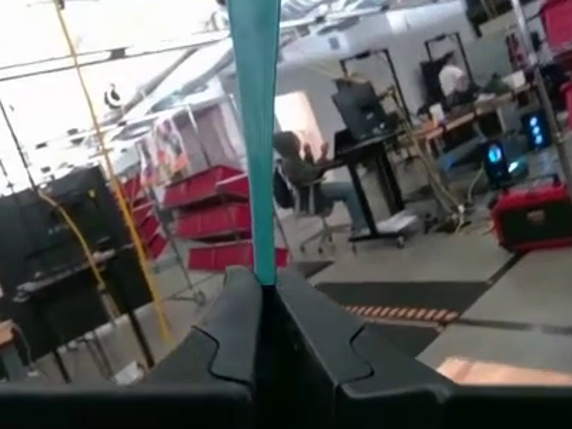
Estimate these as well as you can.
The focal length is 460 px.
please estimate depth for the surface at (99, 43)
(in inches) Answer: 160.9 in
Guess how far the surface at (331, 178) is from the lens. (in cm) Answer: 446.4 cm
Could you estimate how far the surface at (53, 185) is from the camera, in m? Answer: 2.614 m
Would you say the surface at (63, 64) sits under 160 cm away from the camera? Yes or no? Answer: No
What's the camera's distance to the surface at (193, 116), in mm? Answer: 4401 mm
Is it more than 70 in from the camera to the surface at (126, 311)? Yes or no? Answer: Yes
